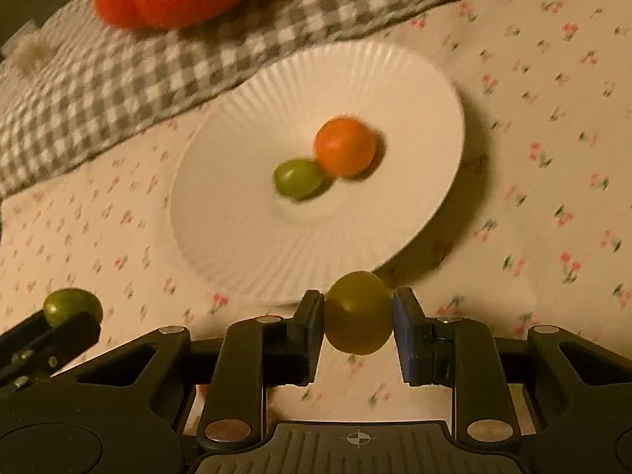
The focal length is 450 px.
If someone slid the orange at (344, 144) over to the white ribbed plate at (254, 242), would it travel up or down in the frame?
down
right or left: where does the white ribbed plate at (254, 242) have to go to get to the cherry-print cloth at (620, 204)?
right
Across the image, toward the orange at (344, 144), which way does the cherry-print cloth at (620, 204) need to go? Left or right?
left
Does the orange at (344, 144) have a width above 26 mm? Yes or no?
yes
